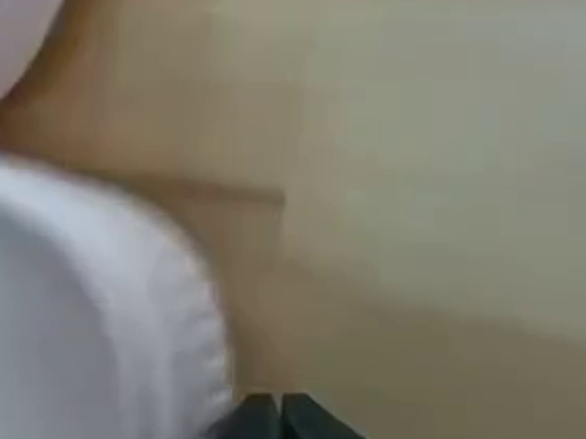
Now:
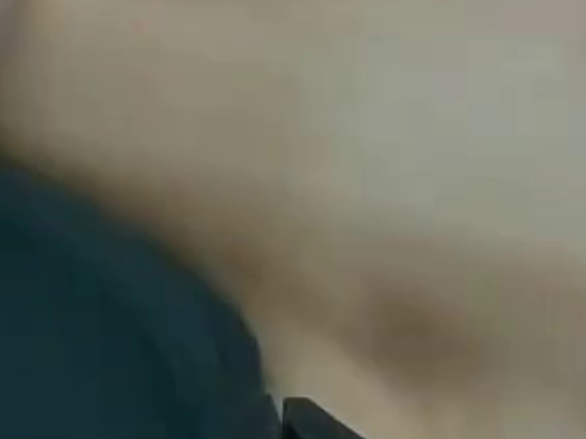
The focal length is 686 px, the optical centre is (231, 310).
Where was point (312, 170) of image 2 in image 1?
out of view
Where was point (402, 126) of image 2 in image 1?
out of view
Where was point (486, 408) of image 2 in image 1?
out of view
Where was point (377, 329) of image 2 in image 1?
out of view
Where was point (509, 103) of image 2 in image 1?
out of view
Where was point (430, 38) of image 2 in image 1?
out of view
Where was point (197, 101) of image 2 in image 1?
out of view
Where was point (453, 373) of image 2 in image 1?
out of view
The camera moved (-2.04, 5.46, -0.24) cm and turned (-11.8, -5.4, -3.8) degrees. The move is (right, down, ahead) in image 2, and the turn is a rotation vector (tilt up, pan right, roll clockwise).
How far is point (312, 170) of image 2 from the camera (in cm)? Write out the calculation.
Same point in image 1: out of view, so can't triangulate
Estimated depth ≈ 13.8 cm
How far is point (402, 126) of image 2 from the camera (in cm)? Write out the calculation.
Same point in image 1: out of view, so can't triangulate
Estimated depth ≈ 12.7 cm
